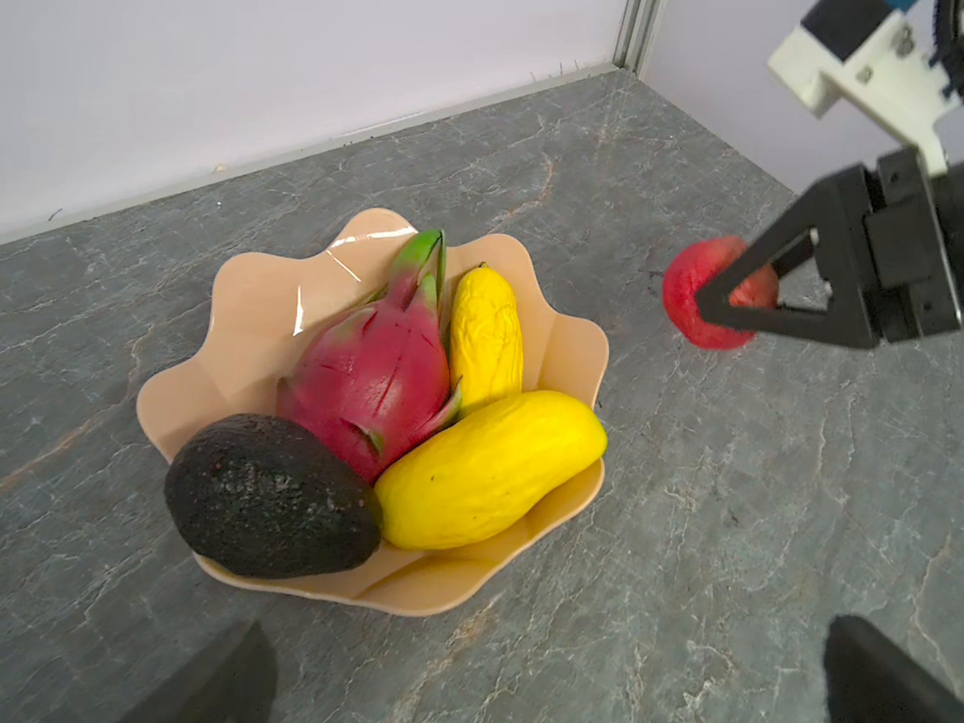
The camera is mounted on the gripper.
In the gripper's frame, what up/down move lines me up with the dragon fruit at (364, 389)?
The TCP, moving up or down in the gripper's frame to center on the dragon fruit at (364, 389), needs to go 6.1 centimeters down.

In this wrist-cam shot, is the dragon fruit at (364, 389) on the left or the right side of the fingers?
Looks like left.

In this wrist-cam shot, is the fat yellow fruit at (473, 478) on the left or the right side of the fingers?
Looks like left.

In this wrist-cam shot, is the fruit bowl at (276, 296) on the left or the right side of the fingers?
Looks like left.

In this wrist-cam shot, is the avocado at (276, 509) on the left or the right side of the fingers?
Looks like left.

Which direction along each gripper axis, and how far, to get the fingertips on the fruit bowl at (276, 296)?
Using the gripper's own axes, the move from the fingertips to the fruit bowl at (276, 296) is 16.2 centimeters to the left, 5.0 centimeters down and 27.2 centimeters forward.

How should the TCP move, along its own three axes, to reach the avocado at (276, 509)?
The fingertips will meet the avocado at (276, 509) after a gripper-frame move of 10.3 centimeters to the left, 7.2 centimeters down and 11.4 centimeters forward.

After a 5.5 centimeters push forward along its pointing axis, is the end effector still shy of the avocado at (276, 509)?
yes

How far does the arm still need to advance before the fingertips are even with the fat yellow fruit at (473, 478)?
Roughly 15.0 centimeters ahead of the tips.

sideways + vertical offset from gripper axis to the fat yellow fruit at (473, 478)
It's 2.6 centimeters to the left and 8.8 centimeters down.

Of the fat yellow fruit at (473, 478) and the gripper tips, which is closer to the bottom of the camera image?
The gripper tips are nearer the bottom of the camera image than the fat yellow fruit at (473, 478).

